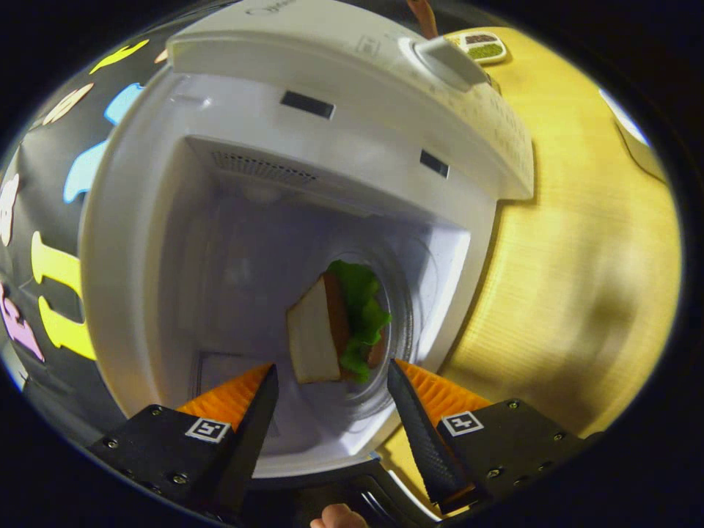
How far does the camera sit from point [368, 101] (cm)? 7.6 centimetres
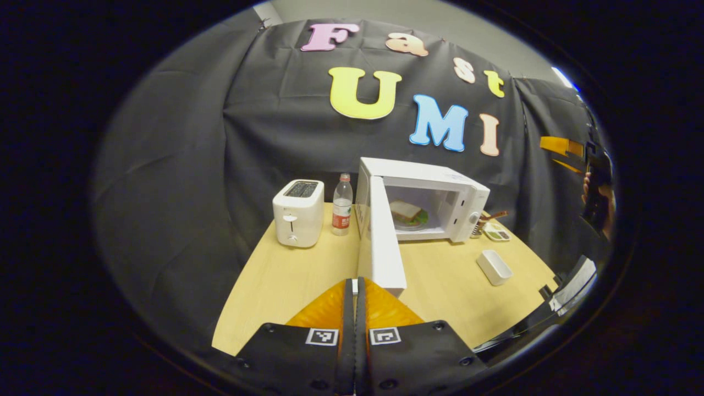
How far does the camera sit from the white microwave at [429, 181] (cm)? 48.5 centimetres
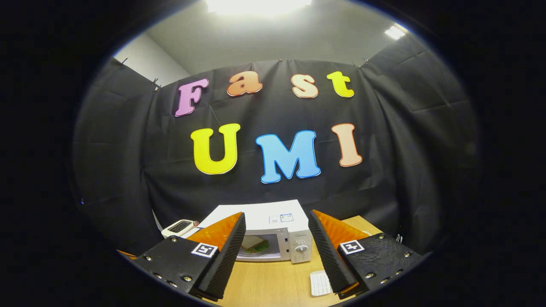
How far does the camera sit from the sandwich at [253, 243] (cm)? 48.5 centimetres
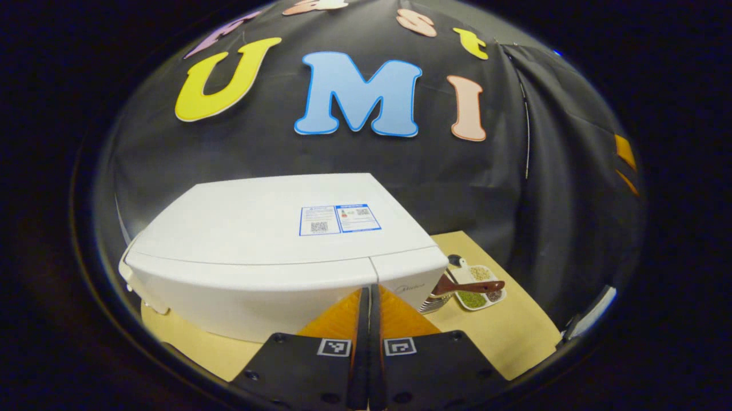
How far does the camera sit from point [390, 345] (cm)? 6.1 centimetres
